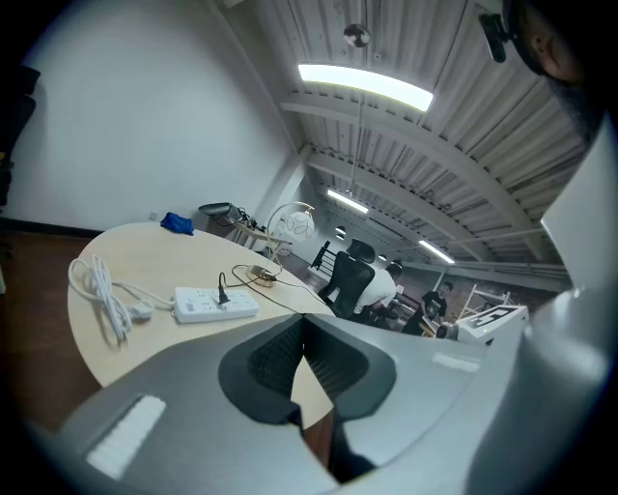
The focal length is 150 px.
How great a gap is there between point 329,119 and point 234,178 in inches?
71.41

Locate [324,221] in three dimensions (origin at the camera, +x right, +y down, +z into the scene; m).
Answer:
(0.608, -0.804, 4.927)

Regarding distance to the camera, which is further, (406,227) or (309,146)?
(406,227)

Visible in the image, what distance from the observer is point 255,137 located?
180.3 centimetres

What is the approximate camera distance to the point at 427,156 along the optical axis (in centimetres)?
129.8

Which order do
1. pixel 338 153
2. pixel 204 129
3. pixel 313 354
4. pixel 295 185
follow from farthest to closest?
1. pixel 295 185
2. pixel 338 153
3. pixel 204 129
4. pixel 313 354

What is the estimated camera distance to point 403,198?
8.578 feet

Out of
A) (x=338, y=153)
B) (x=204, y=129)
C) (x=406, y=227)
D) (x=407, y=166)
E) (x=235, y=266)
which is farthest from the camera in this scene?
(x=406, y=227)

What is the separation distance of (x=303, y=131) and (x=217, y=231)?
2.546m

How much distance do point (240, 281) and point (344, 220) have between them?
183.61 inches

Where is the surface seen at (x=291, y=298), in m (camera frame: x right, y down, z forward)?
(-0.070, 0.230, 0.607)

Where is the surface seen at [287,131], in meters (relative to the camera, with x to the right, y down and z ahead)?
(-0.357, -2.051, 2.208)

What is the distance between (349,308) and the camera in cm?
131.1

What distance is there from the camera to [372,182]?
9.060 ft

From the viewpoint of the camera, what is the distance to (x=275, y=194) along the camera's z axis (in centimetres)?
286.7

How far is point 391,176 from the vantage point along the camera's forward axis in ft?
8.254

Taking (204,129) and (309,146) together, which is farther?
(309,146)

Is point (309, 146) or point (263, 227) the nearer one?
point (263, 227)

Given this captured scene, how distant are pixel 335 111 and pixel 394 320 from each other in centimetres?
373.1

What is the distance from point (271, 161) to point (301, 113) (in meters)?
1.043

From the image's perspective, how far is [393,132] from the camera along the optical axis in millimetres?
1315

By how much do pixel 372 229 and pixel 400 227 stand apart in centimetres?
91.5

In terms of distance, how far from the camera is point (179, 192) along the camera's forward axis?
1.259 meters
